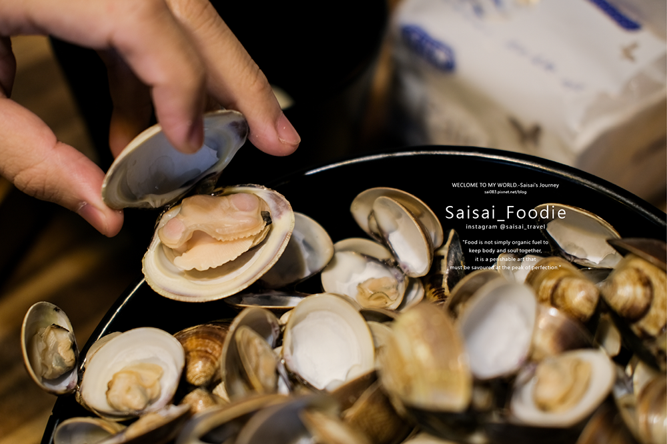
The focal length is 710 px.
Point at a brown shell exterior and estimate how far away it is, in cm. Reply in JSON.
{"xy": [203, 352], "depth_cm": 20.5}
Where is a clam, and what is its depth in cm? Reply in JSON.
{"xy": [203, 218], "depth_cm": 21.0}
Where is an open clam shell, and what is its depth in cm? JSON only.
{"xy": [228, 271], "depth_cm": 21.5}
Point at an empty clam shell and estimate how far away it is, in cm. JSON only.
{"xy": [169, 165], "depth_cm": 21.2}
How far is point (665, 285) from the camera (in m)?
0.183
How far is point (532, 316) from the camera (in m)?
0.175
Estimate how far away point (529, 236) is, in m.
0.230
